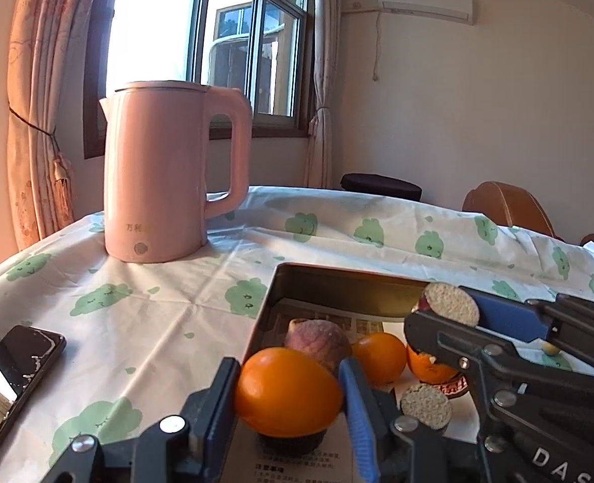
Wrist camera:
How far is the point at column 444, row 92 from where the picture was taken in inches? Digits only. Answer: 82.4
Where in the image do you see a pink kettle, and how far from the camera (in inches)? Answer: column 167, row 175, 12.7 inches
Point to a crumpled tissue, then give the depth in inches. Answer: not visible
